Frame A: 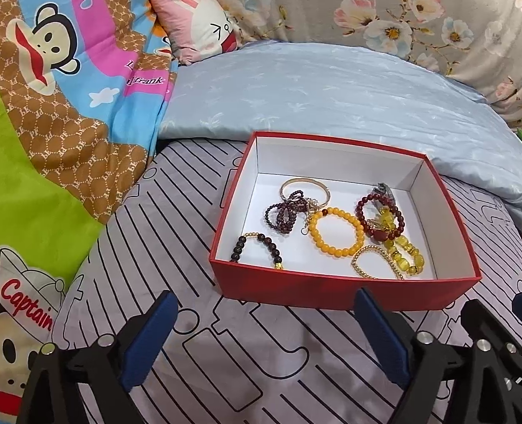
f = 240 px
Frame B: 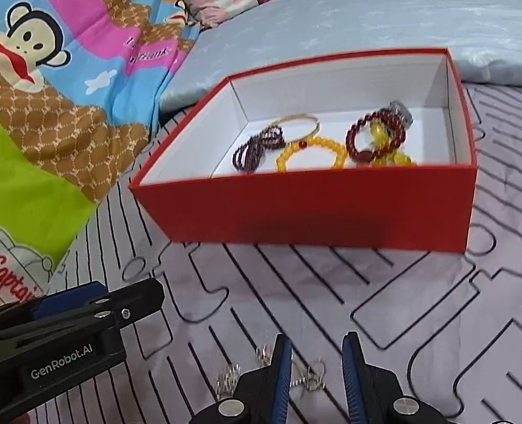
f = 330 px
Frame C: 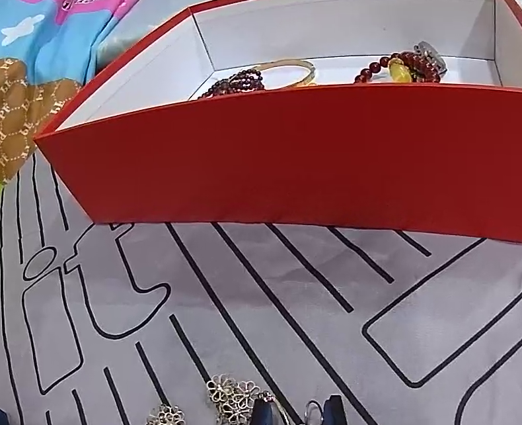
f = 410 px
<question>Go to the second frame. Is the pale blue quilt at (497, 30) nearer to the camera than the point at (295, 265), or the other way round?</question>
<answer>the point at (295, 265)</answer>
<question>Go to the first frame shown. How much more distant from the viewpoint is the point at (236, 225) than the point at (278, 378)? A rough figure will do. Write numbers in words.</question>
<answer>three inches</answer>
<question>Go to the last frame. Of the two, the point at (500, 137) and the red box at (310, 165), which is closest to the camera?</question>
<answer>the point at (500, 137)</answer>
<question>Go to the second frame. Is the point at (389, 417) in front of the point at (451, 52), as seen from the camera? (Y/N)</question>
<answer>Y</answer>
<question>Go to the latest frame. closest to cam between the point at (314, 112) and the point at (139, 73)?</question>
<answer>the point at (314, 112)</answer>
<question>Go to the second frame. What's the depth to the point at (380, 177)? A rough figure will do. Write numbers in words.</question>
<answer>six inches</answer>
